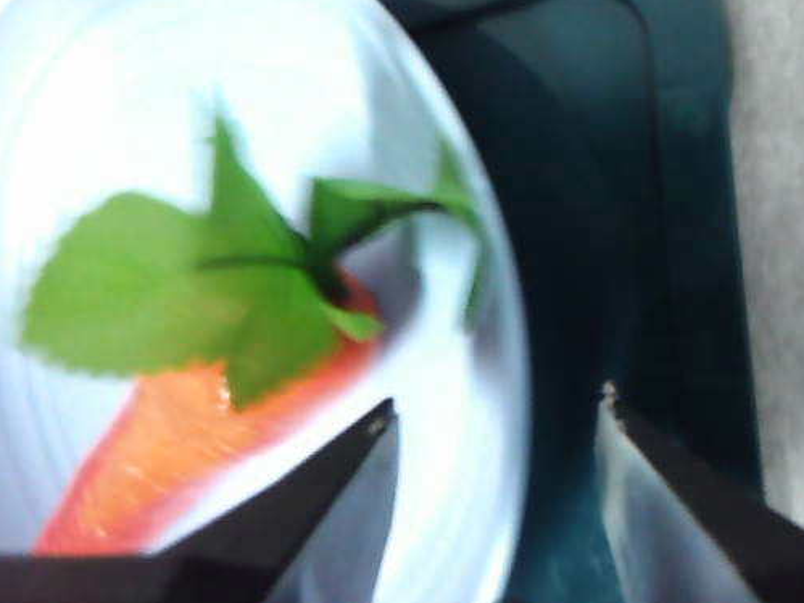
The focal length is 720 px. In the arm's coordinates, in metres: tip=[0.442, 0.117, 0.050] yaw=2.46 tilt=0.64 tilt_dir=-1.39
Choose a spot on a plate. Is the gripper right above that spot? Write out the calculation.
Plate: at (68, 84)
Spot straight below the gripper: (513, 448)
Offset right in the picture ≈ -0.131 m
Offset up in the picture ≈ 0.080 m
Picture right, in the arm's axes = (cos(yaw), sin(yaw)) = (cos(2.46), sin(2.46)) = (-0.777, 0.630)
Picture up, in the arm's axes = (-sin(yaw), cos(yaw)) = (-0.630, -0.777)
Move = offset right × picture right + offset up × picture up = -0.131 × (-0.777, 0.630) + 0.080 × (-0.630, -0.777) = (0.051, -0.145) m
Target = tip + move = (0.442, 0.117) + (0.051, -0.145) = (0.493, -0.028) m
Length of the move = √(0.051² + (-0.145)²) = 0.154 m
Lined up (within 0.02 m)? 0.154 ≥ 0.02, so no
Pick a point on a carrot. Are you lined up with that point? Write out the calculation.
Carrot: at (147, 455)
Spot straight below the gripper: (513, 448)
Offset right in the picture ≈ -0.085 m
Offset up in the picture ≈ -0.008 m
Picture right, in the arm's axes = (cos(yaw), sin(yaw)) = (cos(2.46), sin(2.46)) = (-0.777, 0.630)
Picture up, in the arm's axes = (-sin(yaw), cos(yaw)) = (-0.630, -0.777)
Move = offset right × picture right + offset up × picture up = -0.085 × (-0.777, 0.630) + (-0.008) × (-0.630, -0.777) = (0.071, -0.047) m
Target = tip + move = (0.442, 0.117) + (0.071, -0.047) = (0.513, 0.070) m
Length of the move = √(0.071² + (-0.047)²) = 0.085 m
Lined up (within 0.02 m)? 0.085 ≥ 0.02, so no
